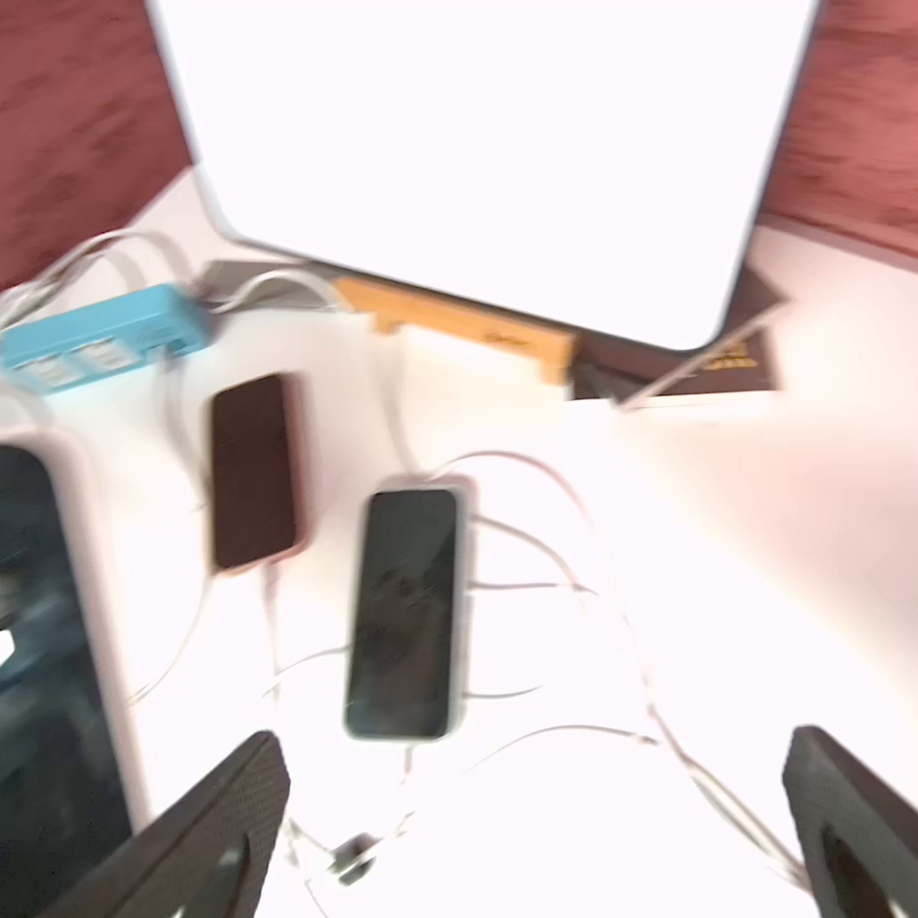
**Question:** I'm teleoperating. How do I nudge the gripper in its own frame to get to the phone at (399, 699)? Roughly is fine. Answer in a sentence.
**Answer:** Shift 8 centimetres left, 18 centimetres down and 17 centimetres forward.

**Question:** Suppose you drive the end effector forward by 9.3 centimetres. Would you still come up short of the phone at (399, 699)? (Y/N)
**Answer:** Y

